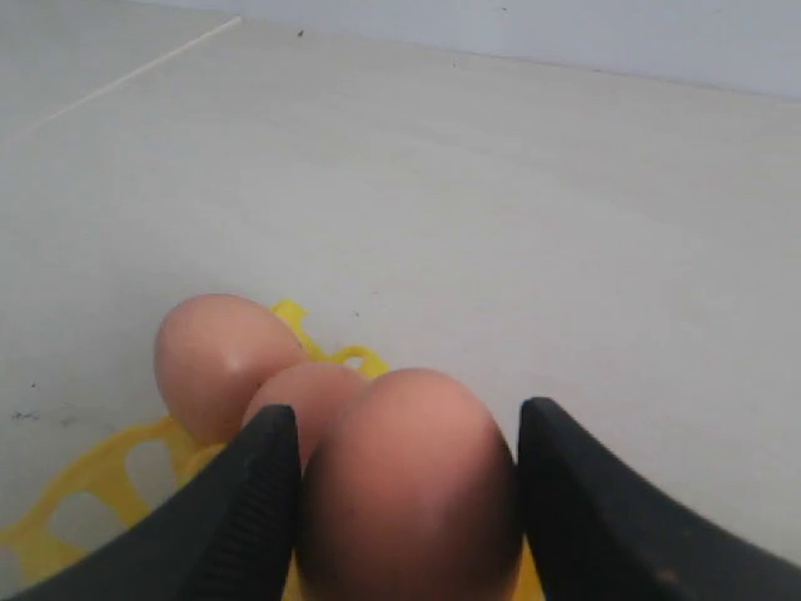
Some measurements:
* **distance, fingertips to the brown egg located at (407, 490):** 2.3 centimetres
